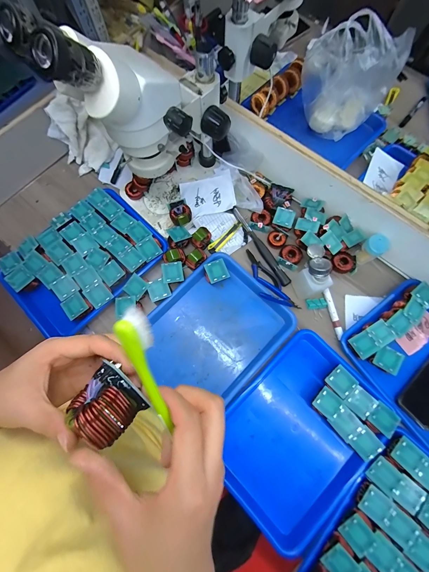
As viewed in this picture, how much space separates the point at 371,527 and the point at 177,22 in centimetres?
120.4

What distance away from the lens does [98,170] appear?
0.66 metres

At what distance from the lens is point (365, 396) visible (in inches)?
18.62

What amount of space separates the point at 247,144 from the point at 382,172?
376mm

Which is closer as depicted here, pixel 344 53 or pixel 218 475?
pixel 218 475

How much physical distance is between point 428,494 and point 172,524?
555 millimetres

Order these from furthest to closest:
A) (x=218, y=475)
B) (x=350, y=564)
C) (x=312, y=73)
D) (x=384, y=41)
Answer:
(x=312, y=73) > (x=384, y=41) > (x=350, y=564) > (x=218, y=475)

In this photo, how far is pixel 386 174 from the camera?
670 mm

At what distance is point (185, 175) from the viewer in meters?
0.65

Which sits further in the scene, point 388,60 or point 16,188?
point 16,188

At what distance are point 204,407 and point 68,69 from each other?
350mm

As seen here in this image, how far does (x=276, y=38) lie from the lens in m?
0.57

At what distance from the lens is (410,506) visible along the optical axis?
1.417 feet

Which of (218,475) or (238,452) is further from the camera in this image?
(238,452)

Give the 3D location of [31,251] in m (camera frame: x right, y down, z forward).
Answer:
(-0.411, -0.078, 0.554)

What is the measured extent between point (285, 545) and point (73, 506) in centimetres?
45.2

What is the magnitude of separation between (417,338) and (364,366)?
0.15 metres

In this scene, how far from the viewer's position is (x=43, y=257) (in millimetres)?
568

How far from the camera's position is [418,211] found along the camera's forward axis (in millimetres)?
584

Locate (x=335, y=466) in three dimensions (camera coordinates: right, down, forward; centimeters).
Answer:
(23.2, 34.7, 47.5)

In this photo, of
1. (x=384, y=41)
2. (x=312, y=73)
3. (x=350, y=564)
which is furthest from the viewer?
(x=312, y=73)

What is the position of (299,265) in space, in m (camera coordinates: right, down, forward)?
(0.208, -0.051, 0.602)

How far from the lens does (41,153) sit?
637mm
